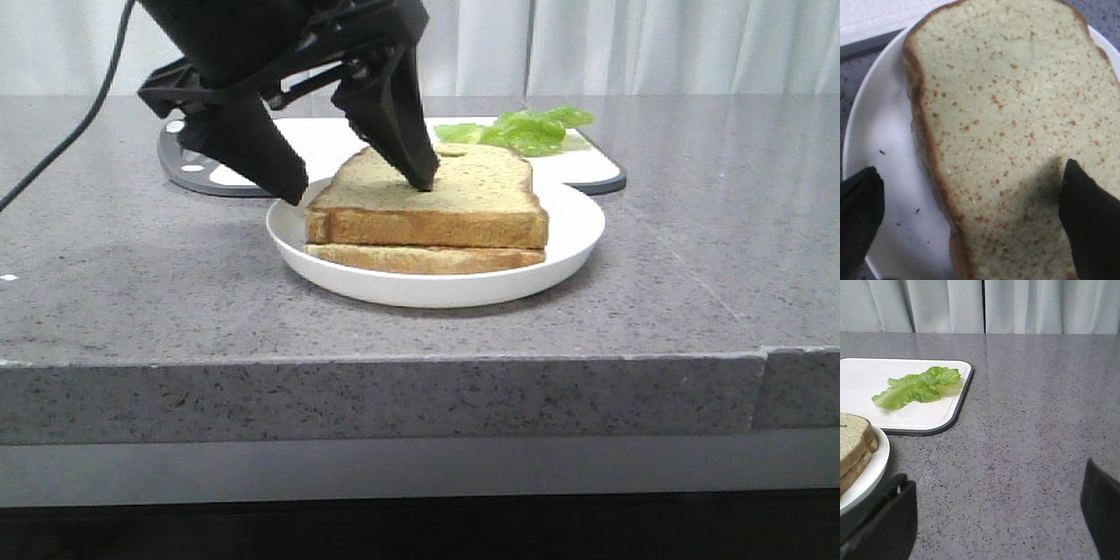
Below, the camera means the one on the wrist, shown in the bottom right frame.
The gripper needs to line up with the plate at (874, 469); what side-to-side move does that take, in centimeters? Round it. 15 centimeters left
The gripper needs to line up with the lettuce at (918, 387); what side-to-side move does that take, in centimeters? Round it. 13 centimeters left
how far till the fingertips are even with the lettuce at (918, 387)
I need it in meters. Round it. 0.38 meters
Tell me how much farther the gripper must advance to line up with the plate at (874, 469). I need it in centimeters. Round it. 21 centimeters
